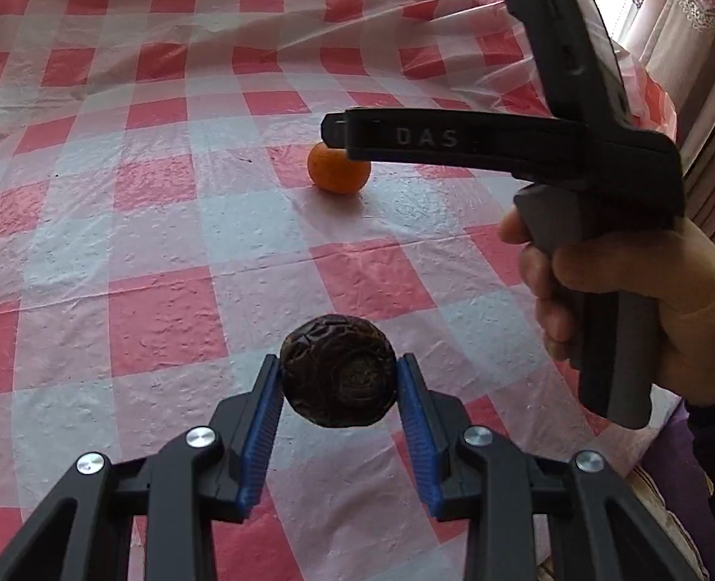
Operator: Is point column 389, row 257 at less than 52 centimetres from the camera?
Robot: Yes.
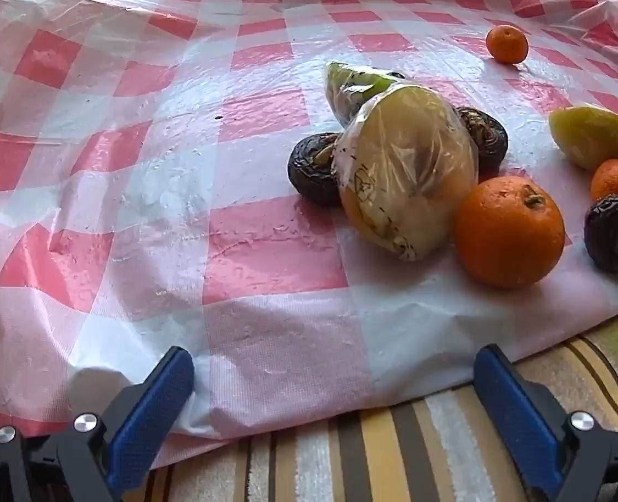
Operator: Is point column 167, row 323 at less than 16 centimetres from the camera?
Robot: Yes.
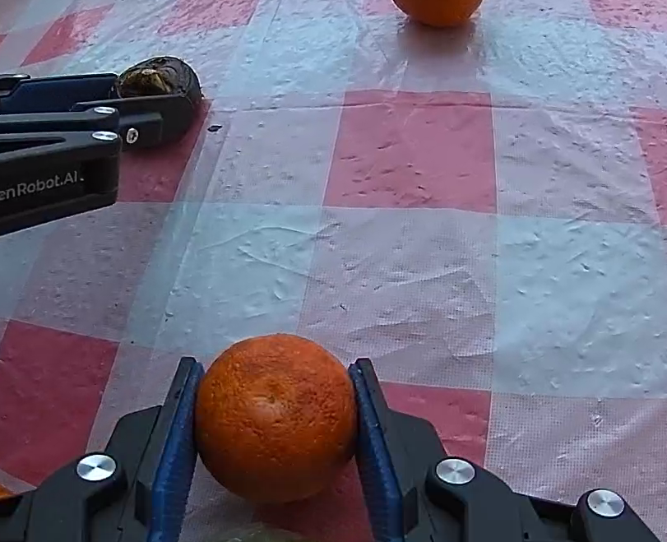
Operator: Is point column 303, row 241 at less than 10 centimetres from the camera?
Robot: No.
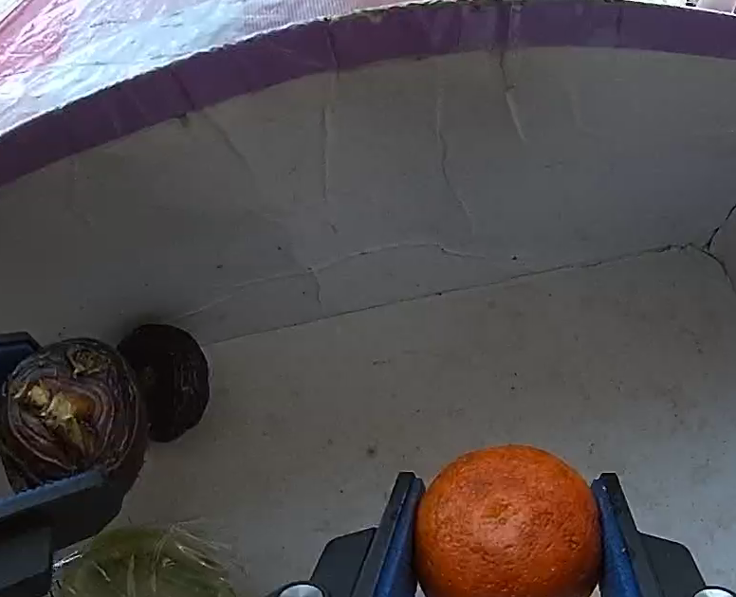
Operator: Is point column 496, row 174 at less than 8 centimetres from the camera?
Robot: No.
